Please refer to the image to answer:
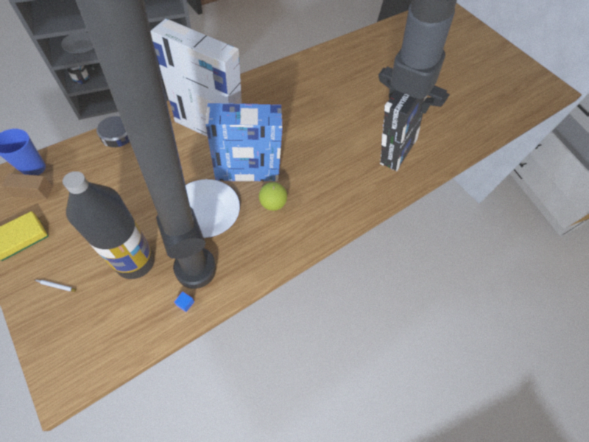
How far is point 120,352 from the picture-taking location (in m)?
0.727

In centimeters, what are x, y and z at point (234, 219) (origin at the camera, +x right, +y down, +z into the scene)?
(-14.2, -0.4, 87.1)

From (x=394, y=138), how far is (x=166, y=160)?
0.397m

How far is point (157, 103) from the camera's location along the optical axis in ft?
1.266

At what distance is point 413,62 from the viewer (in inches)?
19.99

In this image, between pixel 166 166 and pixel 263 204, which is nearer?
pixel 166 166

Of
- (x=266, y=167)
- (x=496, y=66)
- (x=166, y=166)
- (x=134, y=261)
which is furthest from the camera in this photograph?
(x=496, y=66)

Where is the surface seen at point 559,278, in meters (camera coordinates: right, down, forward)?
(1.200, 0.258, 1.660)

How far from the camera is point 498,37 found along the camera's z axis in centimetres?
135.2

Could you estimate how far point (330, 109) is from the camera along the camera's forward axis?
1101 mm

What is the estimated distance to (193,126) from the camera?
3.290ft

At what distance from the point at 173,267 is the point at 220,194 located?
0.726 ft

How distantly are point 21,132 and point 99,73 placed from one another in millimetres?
1144

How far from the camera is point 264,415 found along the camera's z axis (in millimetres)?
1297

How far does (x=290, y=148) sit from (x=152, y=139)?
62.6 centimetres

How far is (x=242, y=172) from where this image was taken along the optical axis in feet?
3.003

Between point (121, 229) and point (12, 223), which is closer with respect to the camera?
point (121, 229)
